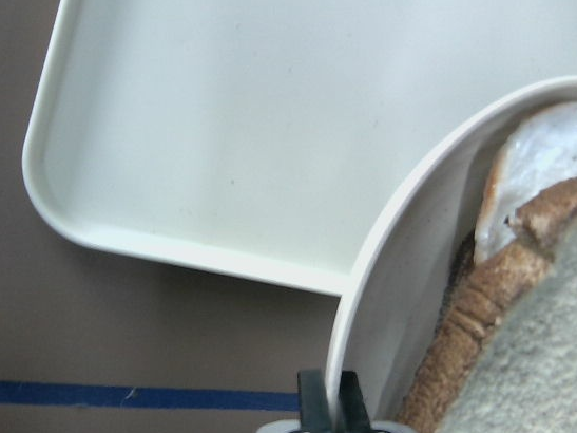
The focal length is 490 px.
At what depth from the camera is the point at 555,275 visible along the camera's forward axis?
14.1cm

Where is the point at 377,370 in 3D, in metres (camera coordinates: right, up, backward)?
(0.030, -0.052, -0.165)

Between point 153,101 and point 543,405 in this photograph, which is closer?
point 543,405

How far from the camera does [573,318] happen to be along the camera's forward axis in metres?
0.146

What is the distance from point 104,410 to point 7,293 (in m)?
0.070

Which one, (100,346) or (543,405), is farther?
(100,346)

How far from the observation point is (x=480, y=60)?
0.963ft

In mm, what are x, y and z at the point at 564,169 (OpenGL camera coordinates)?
(87, 15, -154)

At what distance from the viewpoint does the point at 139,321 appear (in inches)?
8.99

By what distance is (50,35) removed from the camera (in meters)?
0.203

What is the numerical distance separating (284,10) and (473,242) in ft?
0.491

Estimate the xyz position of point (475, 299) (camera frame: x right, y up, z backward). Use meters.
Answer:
(0.057, -0.025, -0.148)

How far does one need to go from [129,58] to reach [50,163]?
0.187ft

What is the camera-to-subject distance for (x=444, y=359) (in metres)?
0.148

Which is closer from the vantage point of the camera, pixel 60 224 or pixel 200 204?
pixel 60 224

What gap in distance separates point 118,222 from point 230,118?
7.2 cm

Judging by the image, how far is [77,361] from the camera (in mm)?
219

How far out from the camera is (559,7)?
0.310 metres

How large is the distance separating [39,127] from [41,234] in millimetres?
45

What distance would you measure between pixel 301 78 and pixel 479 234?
13.3 centimetres

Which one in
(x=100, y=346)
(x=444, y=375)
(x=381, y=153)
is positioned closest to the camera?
(x=444, y=375)

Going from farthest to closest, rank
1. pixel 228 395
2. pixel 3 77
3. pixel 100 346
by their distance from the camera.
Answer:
1. pixel 228 395
2. pixel 100 346
3. pixel 3 77

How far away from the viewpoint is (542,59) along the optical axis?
1.018 feet
